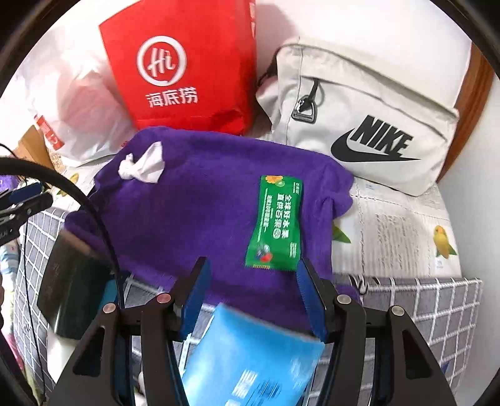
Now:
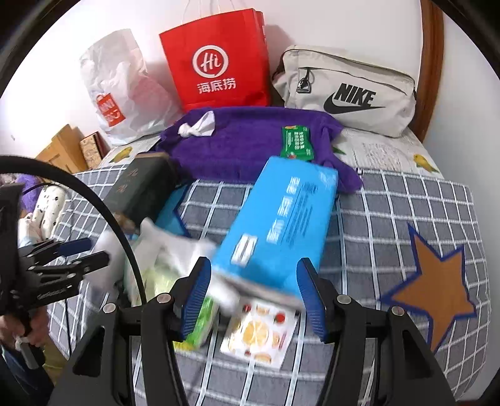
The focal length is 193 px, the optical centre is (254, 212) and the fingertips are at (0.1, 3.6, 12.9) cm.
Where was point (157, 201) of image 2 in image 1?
[92, 295]
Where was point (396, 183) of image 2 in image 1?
[406, 301]
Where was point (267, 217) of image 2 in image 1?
out of view
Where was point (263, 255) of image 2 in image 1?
out of view
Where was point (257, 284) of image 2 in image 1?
out of view
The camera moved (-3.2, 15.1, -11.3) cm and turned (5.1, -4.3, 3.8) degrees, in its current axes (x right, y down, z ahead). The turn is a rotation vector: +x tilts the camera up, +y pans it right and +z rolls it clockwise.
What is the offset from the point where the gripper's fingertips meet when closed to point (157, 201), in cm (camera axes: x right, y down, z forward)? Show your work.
In image 1: (92, 295)
Lens distortion: too large to triangulate
Depth ≈ 26.0 cm
Right of the camera ≈ -14.3 cm
Down from the camera ≈ -1.7 cm
Offset = (right, down, depth) - fingertips = (-14.3, -1.7, 26.0) - (0.1, 3.6, 12.9) = (-14.4, -5.3, 13.1) cm
Is that point where the fingertips would close? no
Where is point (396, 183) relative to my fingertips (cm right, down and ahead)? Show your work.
In image 1: (406, 301)
Lens distortion: too large to triangulate
Depth ≈ 24.2 cm
Right of the camera ≈ 22.6 cm
Down from the camera ≈ -4.7 cm
Offset = (right, down, depth) - fingertips = (22.6, -4.7, 24.2) - (0.1, 3.6, 12.9) = (22.5, -8.3, 11.3) cm
Is that point where the fingertips would close? no
